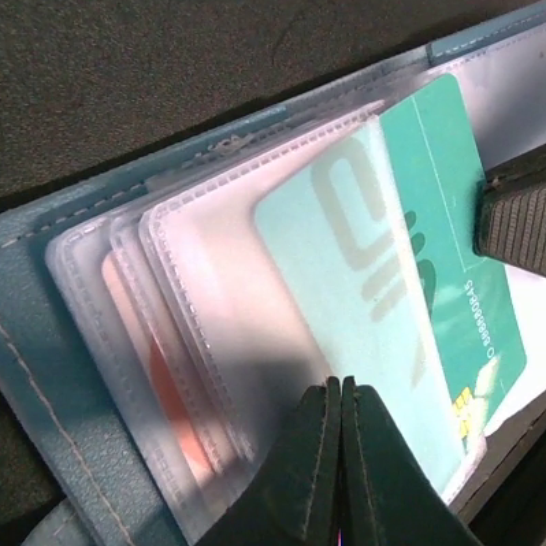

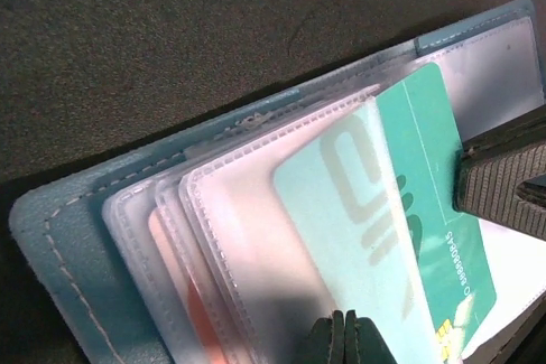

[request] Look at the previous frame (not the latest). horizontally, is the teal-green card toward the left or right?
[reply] Right.
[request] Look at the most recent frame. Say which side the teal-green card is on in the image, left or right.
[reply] Right.
